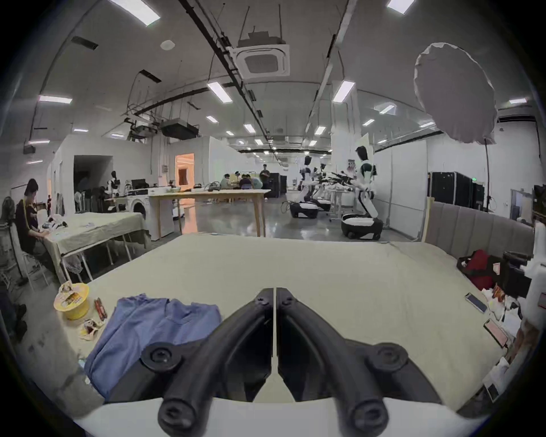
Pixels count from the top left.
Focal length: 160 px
Q: Give an estimate of the distance between the point at 287,164 and the point at 237,208. Report lengths in m.
A: about 4.01 meters
Q: Judging by depth only, is the point at 361,189 nearer to the viewer than the point at 327,215?
A: yes
Q: Please report the distance between the lens and the point at 287,164. Report lengths in m.
A: about 8.06 meters
Q: please estimate depth for the point at 401,221
Report lengths in m.
A: about 2.52 meters
Q: Compute the depth of the point at 351,155 in camera coordinates. Report lengths in m.
A: about 5.23 meters
Q: Report the depth value at the point at 237,208. Report lengths in m.
A: about 5.62 meters
Q: camera to the point at 378,159 distance pls
Report lengths in m.
A: about 3.23 meters
